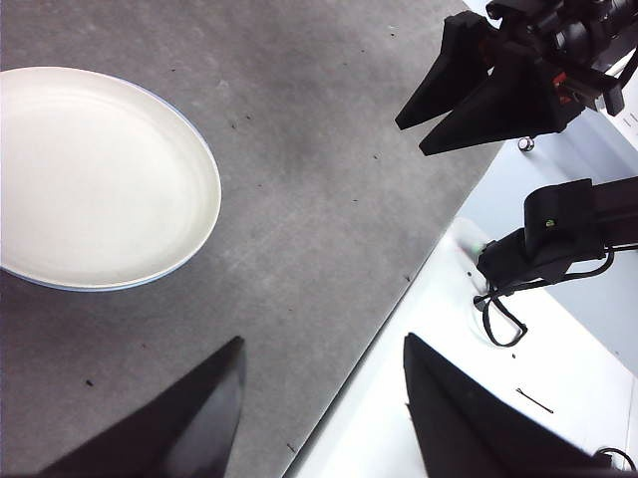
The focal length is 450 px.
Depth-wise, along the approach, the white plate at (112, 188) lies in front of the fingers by 248 millimetres.
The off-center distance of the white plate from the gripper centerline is 172 millimetres left.
